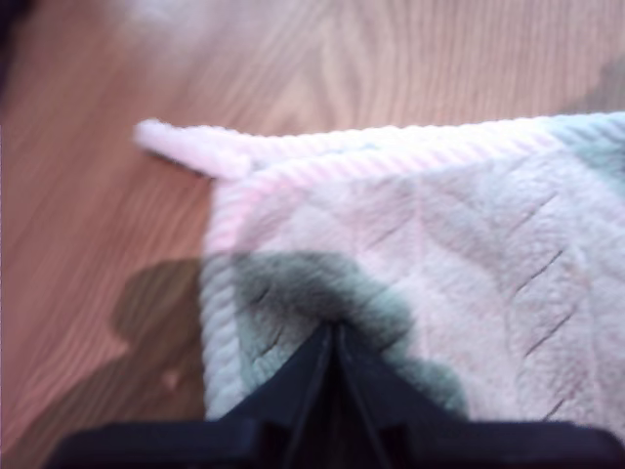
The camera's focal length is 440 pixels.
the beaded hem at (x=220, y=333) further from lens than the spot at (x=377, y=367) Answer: Yes.
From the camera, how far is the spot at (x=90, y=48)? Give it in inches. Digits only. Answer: 8
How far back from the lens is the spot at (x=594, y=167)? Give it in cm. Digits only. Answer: 14
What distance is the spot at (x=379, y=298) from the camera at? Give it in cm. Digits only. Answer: 13
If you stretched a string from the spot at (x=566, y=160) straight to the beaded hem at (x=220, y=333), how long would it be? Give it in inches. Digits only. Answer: 5
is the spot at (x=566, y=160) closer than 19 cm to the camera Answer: Yes.
